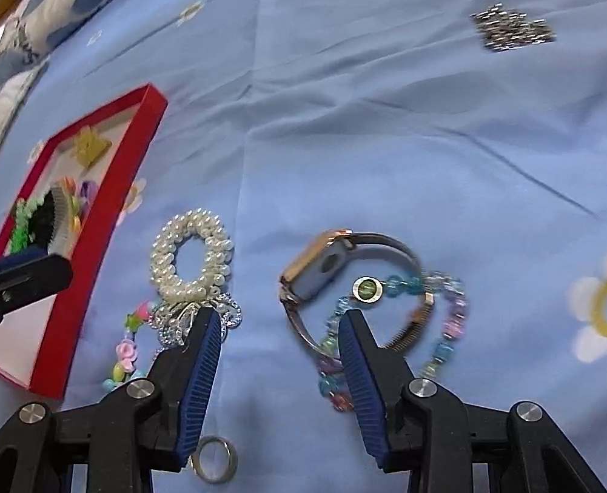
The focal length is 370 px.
> Could you estimate how far the watch is from the camera? Roughly is fine. If something is missing from the image, reply can't see it.
About 6 in.
> Okay, pixel x=378, y=478 versus pixel x=510, y=107: which one's closer to the camera?
Pixel x=378, y=478.
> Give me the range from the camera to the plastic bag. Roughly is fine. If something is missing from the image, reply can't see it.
can't see it
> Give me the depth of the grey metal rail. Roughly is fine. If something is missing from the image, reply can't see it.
can't see it
> Check whether the distance from the camera to pixel x=466, y=39 exceeds 20 in. True or false?
False.
